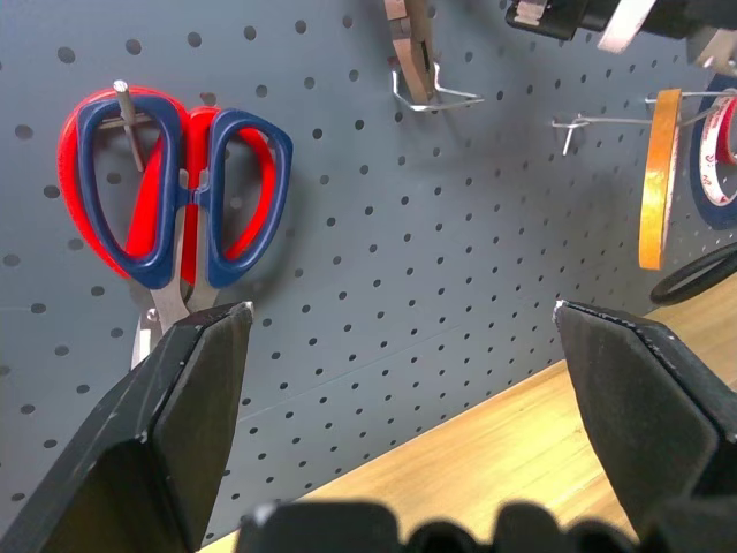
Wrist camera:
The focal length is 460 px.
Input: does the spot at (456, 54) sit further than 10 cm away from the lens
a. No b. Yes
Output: b.
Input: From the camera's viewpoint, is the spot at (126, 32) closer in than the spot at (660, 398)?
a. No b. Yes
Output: a.
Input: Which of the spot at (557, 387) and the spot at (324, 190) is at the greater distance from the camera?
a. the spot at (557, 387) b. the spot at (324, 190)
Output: a.
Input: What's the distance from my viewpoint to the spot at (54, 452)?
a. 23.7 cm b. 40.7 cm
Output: a.
